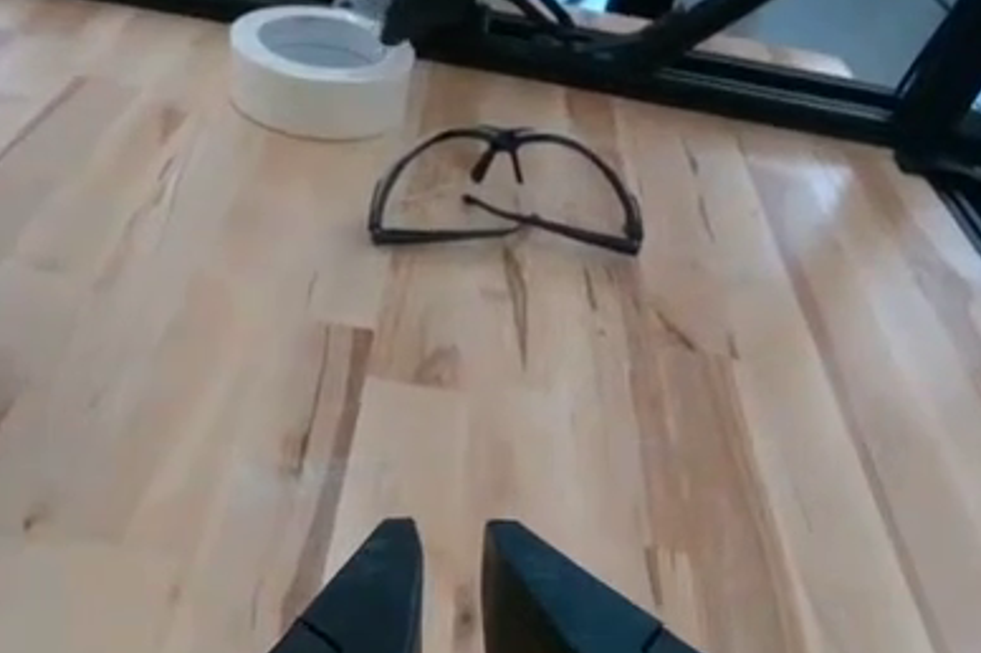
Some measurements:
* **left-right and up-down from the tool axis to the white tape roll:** 5.6 cm to the left, 8.0 cm up
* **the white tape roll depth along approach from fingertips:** 41.7 cm
